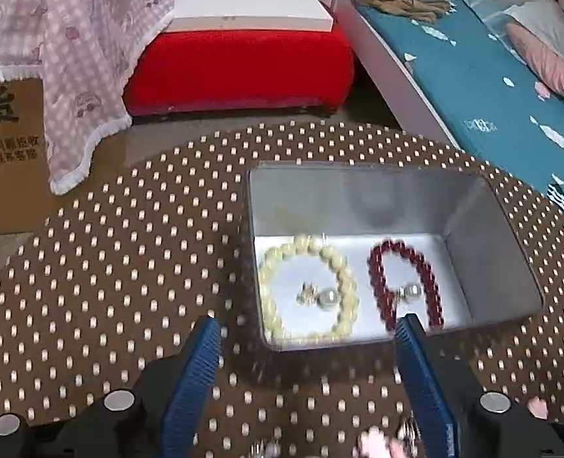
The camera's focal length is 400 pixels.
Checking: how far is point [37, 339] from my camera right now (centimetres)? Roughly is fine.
20 cm
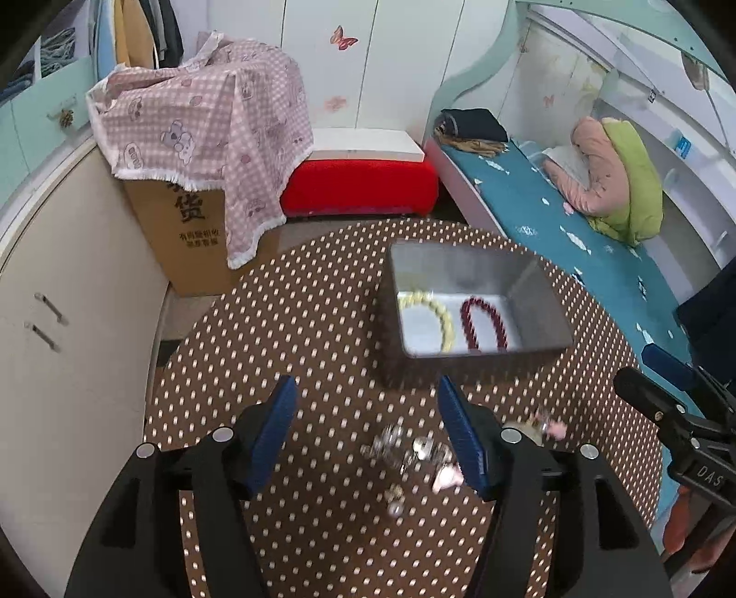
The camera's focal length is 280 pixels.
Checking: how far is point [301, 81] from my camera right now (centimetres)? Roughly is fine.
92 cm
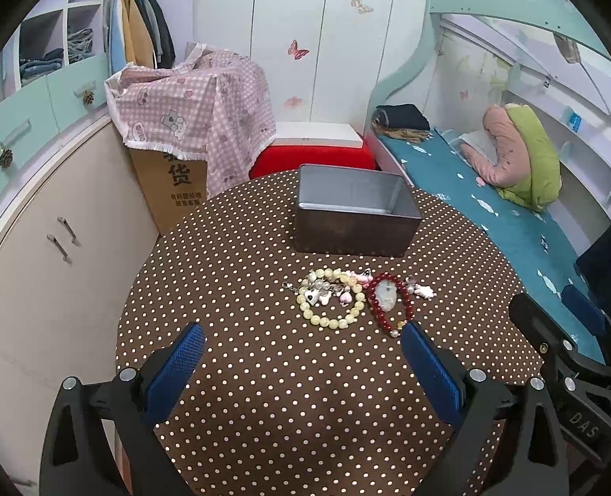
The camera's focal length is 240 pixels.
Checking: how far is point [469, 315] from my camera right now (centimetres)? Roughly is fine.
25 cm
